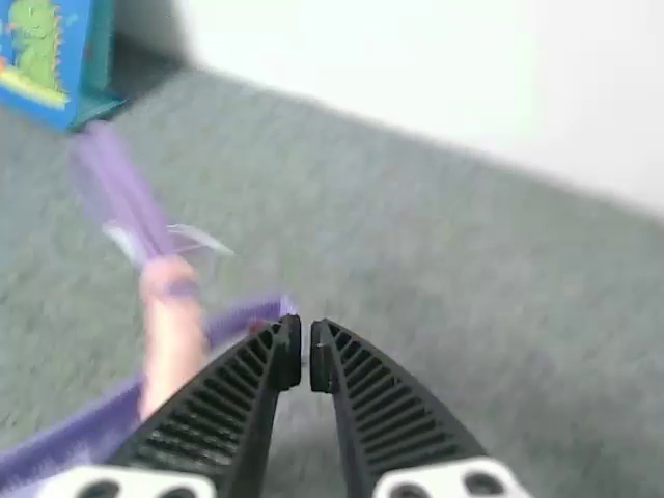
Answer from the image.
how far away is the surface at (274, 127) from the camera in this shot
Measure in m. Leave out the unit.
0.512
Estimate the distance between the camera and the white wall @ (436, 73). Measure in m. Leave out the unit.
0.414
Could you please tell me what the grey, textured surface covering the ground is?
A carpet
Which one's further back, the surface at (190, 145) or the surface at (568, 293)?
surface at (190, 145)
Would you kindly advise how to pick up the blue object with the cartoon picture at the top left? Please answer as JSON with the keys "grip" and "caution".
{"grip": "hold it gently by an edge", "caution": "avoid squeezing hard or scratching the picture"}
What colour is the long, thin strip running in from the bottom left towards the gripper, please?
Purple
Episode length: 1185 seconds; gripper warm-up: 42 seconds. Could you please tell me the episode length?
1185 seconds
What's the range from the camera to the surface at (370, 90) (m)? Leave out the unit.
0.464
